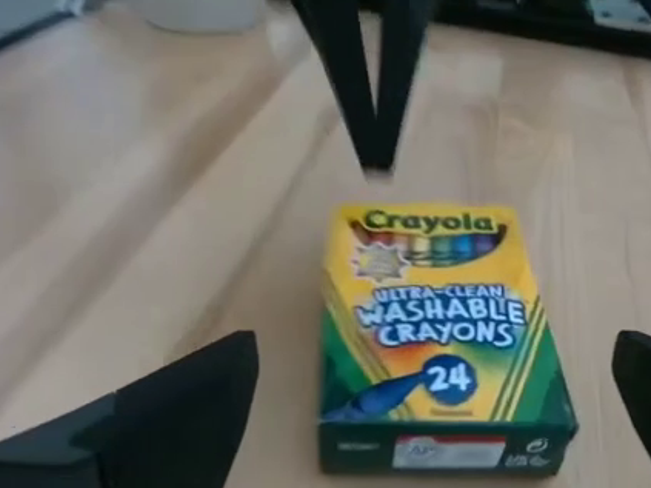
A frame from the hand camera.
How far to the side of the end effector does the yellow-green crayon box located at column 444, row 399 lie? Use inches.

0.2in right.

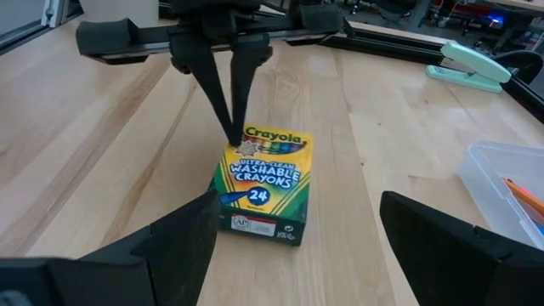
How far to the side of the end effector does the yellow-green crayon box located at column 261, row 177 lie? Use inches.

0.8in left.

